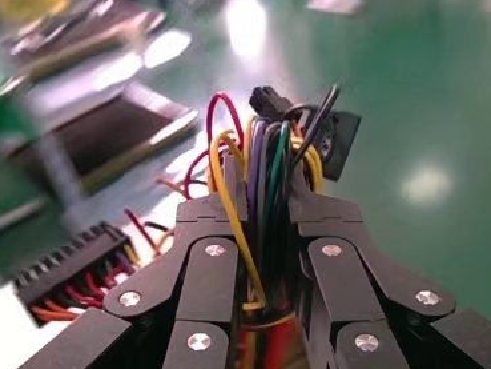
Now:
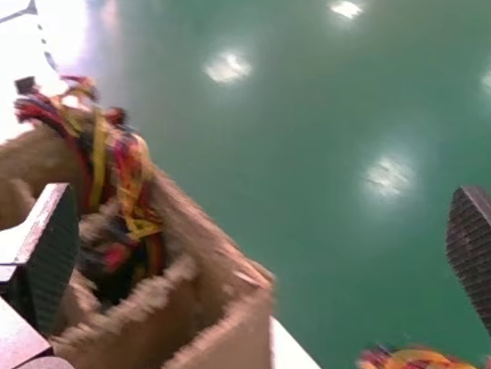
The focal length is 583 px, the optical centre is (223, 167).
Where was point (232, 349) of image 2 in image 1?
out of view
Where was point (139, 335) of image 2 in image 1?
out of view
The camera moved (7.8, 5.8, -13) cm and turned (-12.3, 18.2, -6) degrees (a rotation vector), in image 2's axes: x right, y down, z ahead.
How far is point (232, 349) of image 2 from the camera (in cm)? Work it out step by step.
Same point in image 1: out of view, so can't triangulate
Depth ≈ 39.1 cm
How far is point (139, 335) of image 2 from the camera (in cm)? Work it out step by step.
Same point in image 1: out of view, so can't triangulate
Depth ≈ 43.4 cm
